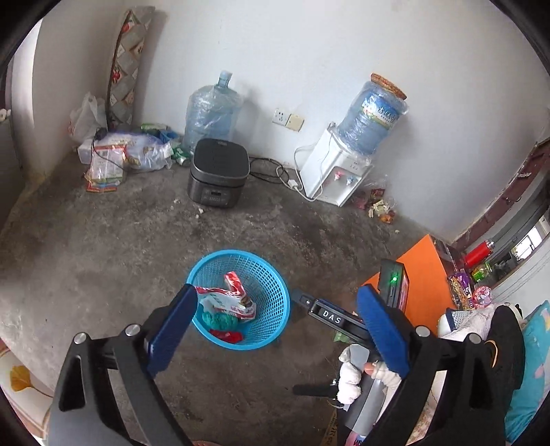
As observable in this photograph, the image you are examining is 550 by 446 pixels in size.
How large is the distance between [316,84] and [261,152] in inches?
21.16

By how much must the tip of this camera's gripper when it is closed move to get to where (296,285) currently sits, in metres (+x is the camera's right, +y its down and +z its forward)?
(0.084, 0.173, 0.672)

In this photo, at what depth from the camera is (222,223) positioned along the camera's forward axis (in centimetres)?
84.0

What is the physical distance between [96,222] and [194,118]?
2.052ft

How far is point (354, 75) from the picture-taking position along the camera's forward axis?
85.0cm

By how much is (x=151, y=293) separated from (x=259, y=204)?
62.3cm

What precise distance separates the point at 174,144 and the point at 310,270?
0.876 metres

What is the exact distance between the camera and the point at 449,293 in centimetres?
48.6

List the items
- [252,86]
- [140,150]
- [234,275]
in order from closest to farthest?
[234,275] < [140,150] < [252,86]

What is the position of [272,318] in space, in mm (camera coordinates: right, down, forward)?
(-7, 221, 508)

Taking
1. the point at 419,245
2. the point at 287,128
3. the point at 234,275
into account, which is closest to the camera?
the point at 234,275

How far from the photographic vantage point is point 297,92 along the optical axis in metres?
0.949

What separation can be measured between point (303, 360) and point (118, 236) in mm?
778

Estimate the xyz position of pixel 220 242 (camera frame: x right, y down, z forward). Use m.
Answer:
(-0.206, 0.040, 0.783)

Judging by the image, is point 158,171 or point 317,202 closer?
point 158,171

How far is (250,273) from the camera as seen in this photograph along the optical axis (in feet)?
1.888

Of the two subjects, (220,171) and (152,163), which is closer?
(220,171)

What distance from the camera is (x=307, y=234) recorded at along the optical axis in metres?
1.008

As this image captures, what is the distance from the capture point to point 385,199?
151.3cm

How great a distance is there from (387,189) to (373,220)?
318 mm

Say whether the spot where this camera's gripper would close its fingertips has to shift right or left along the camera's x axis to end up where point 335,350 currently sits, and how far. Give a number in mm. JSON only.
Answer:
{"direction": "right", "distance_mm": 228}

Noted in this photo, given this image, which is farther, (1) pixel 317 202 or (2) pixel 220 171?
(1) pixel 317 202

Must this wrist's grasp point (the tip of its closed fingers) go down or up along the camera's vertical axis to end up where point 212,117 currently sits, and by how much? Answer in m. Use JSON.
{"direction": "up", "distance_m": 0.553}

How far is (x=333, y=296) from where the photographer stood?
841 mm

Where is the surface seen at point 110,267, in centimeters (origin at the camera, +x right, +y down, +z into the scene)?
(-54.0, 11.6, 53.5)

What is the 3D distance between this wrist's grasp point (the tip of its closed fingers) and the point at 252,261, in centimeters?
42.3

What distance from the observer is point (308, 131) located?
113.2 cm
